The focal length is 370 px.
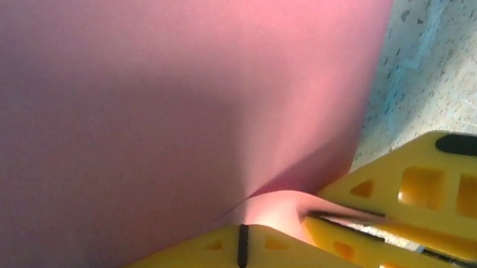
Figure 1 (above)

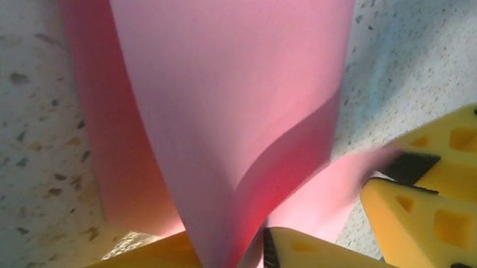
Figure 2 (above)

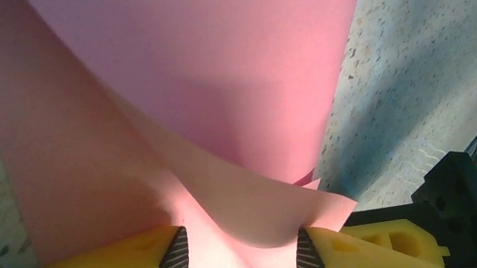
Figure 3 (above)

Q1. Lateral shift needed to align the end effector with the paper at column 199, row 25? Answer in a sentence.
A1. Taken left-right from the claw, the paper at column 199, row 25 is located 9mm left.

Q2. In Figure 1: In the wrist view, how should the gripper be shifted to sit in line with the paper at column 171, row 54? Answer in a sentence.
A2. You point straight at the paper at column 171, row 54 after moving 11mm left and 55mm up.

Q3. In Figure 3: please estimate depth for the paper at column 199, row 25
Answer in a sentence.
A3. The paper at column 199, row 25 is at a depth of 72mm.

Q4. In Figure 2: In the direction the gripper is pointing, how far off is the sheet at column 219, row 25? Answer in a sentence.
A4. The fingertips would draw level with the sheet at column 219, row 25 after a forward move of 17mm.

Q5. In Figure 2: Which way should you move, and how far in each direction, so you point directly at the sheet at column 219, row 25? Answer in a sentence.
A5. Getting the TCP in line with the sheet at column 219, row 25 takes 6mm left and 51mm up.

